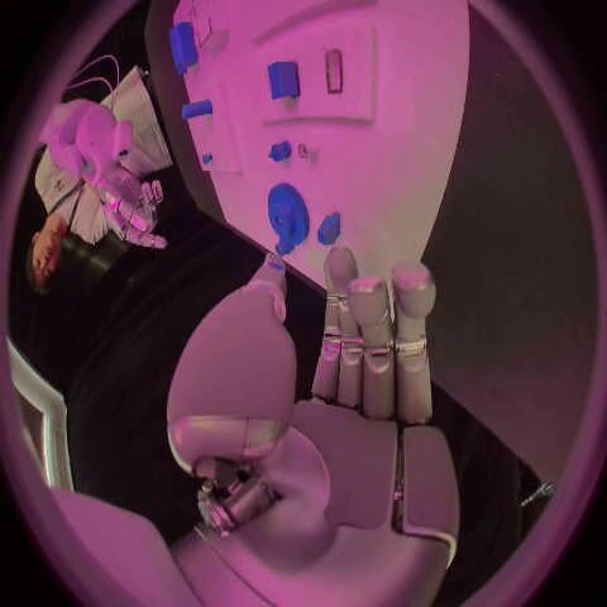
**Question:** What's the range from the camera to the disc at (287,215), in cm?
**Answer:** 17.3 centimeters

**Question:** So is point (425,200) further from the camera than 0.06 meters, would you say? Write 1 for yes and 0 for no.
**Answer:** 1

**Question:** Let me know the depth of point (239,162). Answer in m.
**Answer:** 0.192 meters

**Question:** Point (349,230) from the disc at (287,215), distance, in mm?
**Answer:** 66 millimeters

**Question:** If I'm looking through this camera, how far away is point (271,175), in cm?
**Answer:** 17.6 centimeters

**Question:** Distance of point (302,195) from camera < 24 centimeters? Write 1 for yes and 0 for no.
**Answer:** 1

